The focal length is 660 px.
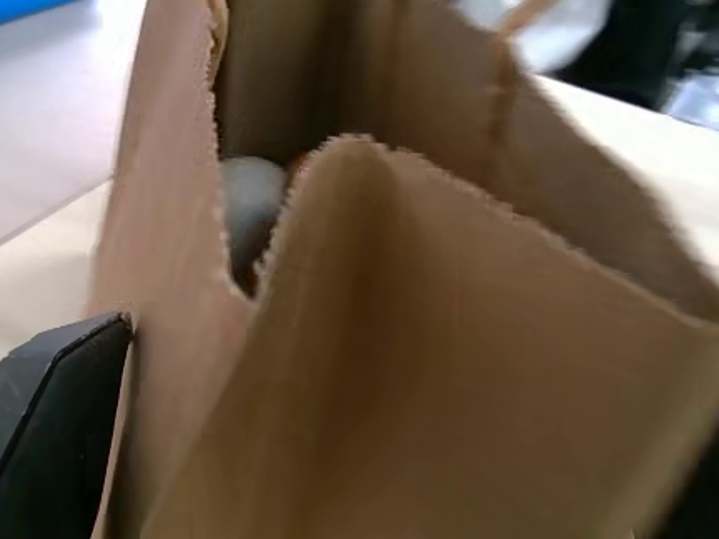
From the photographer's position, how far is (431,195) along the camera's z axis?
2.46 inches

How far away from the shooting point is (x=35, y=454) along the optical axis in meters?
0.063

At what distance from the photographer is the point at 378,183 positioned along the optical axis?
0.063 meters

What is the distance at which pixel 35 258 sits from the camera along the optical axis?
0.894 ft

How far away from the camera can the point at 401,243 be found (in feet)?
0.221

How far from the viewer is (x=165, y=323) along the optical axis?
0.268 feet

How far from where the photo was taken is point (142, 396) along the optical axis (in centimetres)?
8.5

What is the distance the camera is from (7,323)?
238mm
